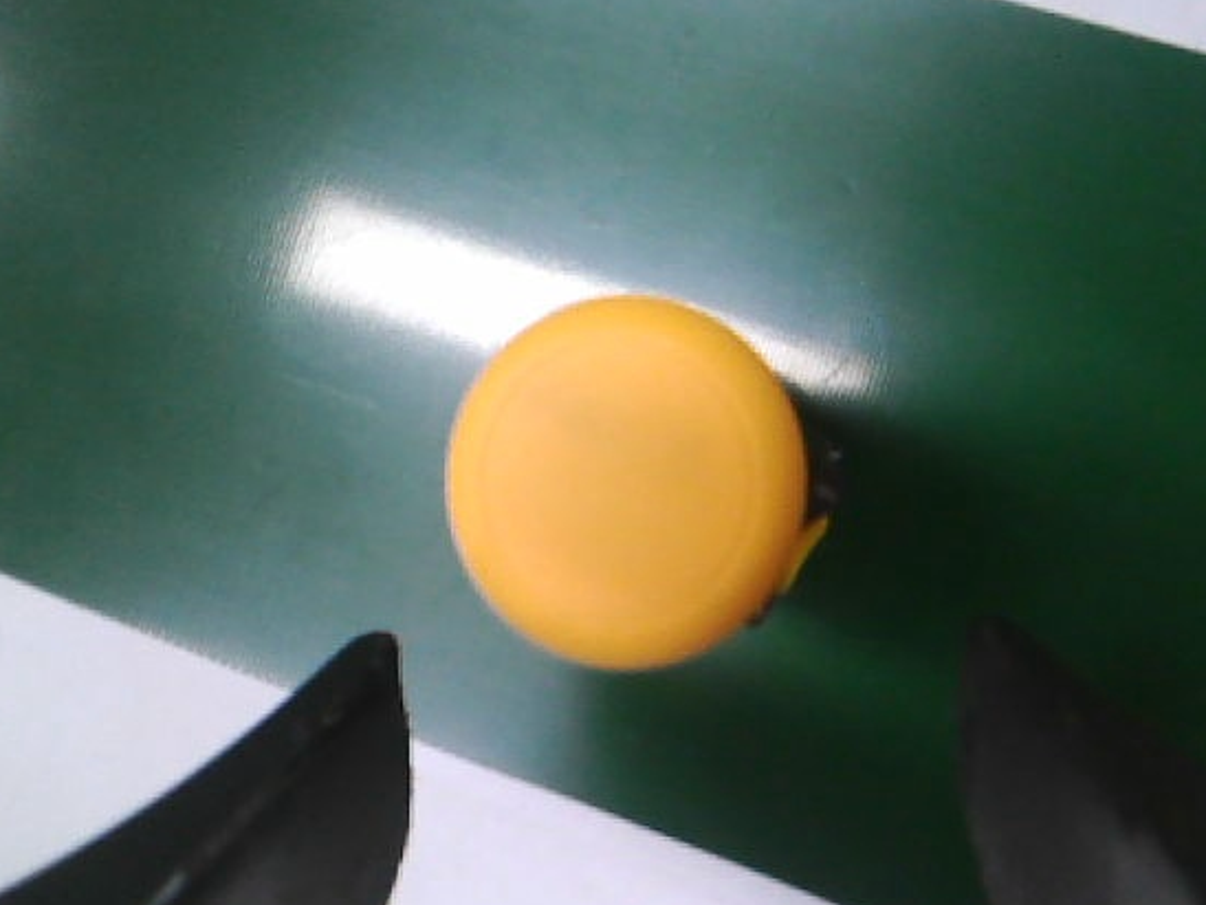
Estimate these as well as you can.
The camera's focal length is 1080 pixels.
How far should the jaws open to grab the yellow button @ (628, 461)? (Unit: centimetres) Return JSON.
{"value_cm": 3.6}
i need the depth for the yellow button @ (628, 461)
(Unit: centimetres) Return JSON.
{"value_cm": 10.5}
